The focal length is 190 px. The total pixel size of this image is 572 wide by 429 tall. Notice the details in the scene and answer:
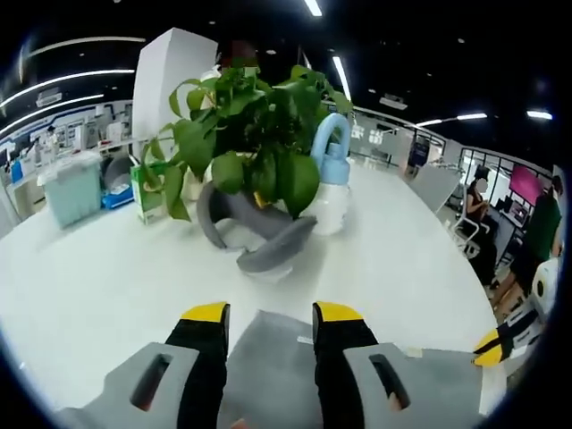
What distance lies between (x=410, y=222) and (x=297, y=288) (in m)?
0.427

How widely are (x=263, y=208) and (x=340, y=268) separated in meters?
0.143

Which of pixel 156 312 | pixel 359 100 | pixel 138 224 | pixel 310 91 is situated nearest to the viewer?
pixel 156 312

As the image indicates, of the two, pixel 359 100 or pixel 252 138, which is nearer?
pixel 252 138

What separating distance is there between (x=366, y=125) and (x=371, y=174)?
18.733ft

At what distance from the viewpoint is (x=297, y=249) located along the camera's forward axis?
0.673 feet

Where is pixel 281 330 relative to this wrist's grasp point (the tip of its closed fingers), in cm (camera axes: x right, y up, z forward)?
(0.6, -6.1, 3.8)

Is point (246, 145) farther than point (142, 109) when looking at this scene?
No

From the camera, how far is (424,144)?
4.639 m

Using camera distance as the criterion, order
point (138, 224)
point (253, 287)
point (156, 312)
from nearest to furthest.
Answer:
1. point (156, 312)
2. point (253, 287)
3. point (138, 224)

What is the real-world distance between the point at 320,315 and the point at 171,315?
0.506 feet

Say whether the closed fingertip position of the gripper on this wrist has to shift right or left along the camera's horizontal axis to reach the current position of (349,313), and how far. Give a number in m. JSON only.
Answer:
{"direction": "right", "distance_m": 0.042}

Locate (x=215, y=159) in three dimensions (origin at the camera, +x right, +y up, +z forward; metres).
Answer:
(-0.079, 0.073, 0.223)

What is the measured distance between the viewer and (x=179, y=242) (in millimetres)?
262

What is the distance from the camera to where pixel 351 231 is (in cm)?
35.8

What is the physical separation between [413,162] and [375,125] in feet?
5.871

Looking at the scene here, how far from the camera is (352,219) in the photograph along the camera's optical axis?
40.6cm

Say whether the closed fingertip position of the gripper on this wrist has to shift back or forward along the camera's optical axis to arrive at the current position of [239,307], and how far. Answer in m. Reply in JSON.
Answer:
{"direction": "forward", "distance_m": 0.057}

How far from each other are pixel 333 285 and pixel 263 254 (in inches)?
4.19

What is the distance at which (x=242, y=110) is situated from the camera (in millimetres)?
205

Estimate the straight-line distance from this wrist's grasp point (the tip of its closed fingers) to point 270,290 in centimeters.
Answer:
9.2

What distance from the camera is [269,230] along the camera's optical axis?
28.4 centimetres

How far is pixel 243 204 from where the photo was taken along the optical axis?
0.277 meters

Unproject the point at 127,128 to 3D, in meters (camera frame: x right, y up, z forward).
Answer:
(-3.019, 1.778, 2.563)

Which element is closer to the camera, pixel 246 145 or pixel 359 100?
pixel 246 145

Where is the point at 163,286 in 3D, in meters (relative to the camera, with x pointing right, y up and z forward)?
(-0.136, -0.082, 0.183)

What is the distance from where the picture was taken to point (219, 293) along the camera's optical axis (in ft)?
0.635
